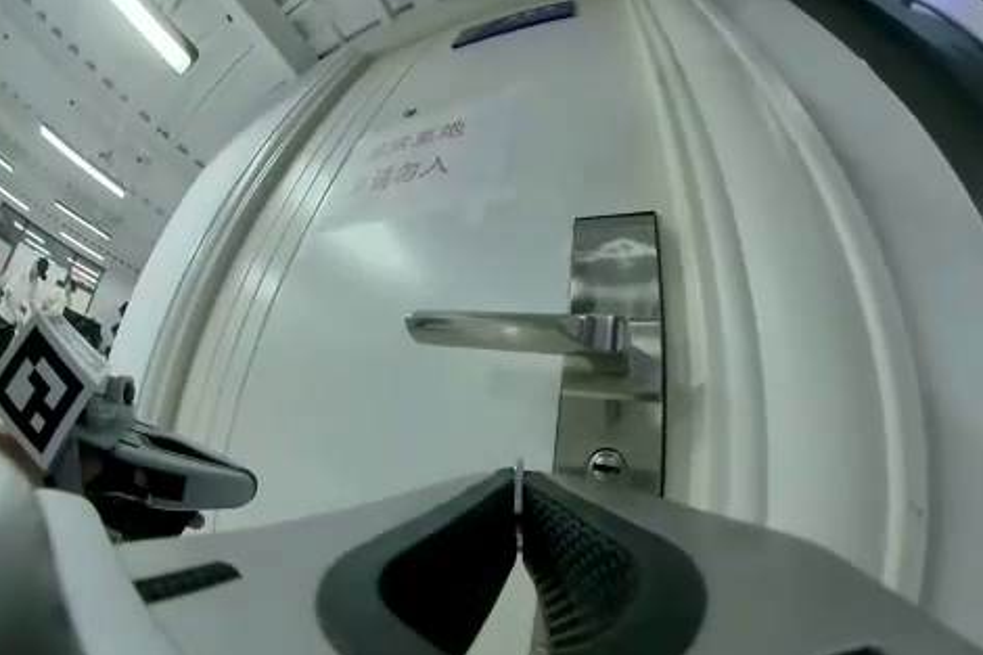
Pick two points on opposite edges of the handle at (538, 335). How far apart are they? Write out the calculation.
Real size ≈ 13.9 cm
Edges: (404, 319), (630, 347)
Size in the image = sqrt((630 - 404)^2 + (347 - 319)^2) = 228 px
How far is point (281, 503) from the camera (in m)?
0.263
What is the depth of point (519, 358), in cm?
24.7
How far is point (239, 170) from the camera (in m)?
0.687
